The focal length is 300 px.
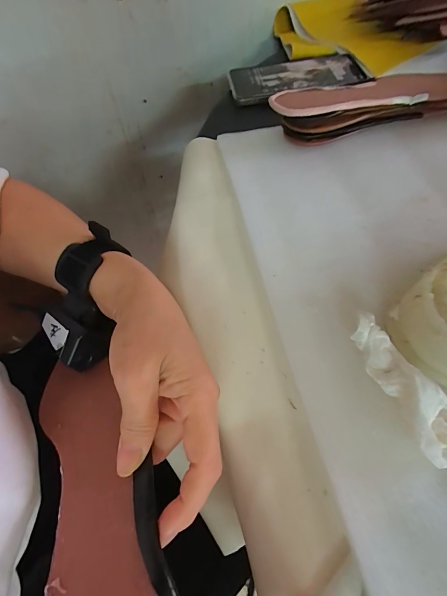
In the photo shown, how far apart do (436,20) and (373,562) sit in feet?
1.969

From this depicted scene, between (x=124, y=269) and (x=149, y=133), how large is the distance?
1.440ft

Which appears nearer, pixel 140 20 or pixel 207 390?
pixel 207 390

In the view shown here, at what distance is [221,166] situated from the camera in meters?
0.301

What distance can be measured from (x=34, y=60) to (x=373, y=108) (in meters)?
0.446

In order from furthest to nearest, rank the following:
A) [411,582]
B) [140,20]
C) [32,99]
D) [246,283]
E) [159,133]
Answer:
[159,133], [32,99], [140,20], [246,283], [411,582]

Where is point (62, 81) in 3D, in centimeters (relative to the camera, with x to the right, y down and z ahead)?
(-23.7, -31.9, 43.9)

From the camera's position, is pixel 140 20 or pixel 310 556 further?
pixel 140 20

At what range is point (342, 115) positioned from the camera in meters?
0.291

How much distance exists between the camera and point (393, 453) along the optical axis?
17.5 centimetres

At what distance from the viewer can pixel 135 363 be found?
0.529 ft

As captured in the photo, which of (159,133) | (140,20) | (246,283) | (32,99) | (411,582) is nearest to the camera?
(411,582)

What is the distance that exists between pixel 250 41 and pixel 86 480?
0.607m

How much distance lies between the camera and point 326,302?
228 mm

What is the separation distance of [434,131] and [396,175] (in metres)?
0.088

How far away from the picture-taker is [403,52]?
40.5 cm

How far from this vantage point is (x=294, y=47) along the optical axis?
0.411m

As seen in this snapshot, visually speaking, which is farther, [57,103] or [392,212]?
[57,103]

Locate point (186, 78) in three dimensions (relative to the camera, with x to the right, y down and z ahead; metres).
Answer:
(-0.061, -0.362, 0.490)

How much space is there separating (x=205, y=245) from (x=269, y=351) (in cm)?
10.6

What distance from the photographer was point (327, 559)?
0.515ft

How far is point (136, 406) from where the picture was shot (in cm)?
16.1

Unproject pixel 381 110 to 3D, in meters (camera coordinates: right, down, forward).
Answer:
(0.162, -0.192, 0.304)
